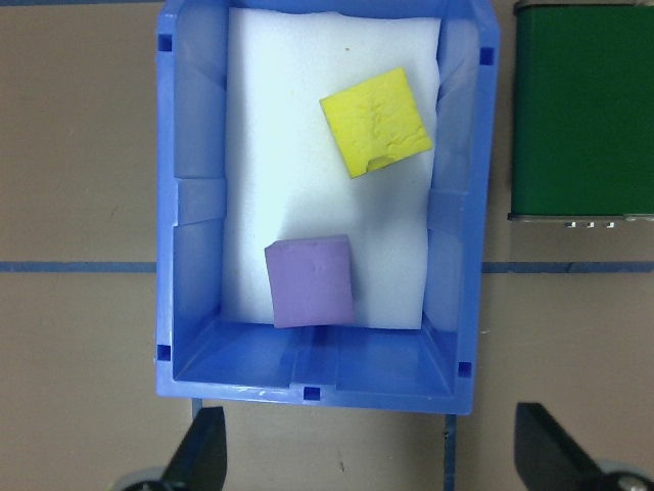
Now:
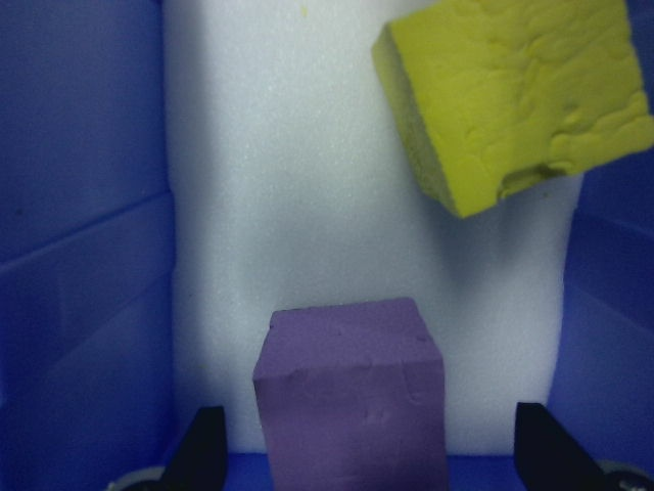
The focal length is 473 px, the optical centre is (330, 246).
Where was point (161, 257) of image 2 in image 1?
[220, 208]
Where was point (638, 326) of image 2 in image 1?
[442, 235]
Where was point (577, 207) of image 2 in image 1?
[430, 188]
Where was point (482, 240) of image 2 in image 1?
[382, 205]
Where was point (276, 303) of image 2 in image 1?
[276, 237]
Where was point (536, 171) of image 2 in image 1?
[383, 159]
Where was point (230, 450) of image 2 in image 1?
[249, 322]
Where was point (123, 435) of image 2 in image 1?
[200, 286]
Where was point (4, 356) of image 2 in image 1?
[174, 214]
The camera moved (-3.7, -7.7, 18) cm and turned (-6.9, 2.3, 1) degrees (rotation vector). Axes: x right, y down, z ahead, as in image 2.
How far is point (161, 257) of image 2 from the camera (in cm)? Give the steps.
Match in image 1: (220, 208)
Lens distortion: small
With the camera's turn undone = (220, 208) rotated by (6.9, -2.3, -1) degrees = (197, 151)
Shift in y = 151 - 257 = -106 px
Pixels from centre = 151 - 246 = -95 px
Depth = (focal length * move down - pixels from centre * move ahead) / shift = (473 * (-7.7) - (-95) * 18) / (-106) = (-3642.1 - (-1710)) / (-106) = -1932.1 / (-106) = 18.2 cm
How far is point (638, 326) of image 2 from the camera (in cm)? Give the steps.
Match in image 1: (442, 235)
Lens distortion: small
With the camera's turn undone = (442, 235) rotated by (6.9, -2.3, -1) degrees = (422, 176)
Shift in x = 422 - 638 = -216 px
Pixels from centre = 422 - 330 = 92 px
Depth = (focal length * move right - pixels from centre * move ahead) / shift = (473 * (-3.7) - 92 * 18) / (-216) = (-1750.1 - 1656) / (-216) = -3406.1 / (-216) = 15.8 cm
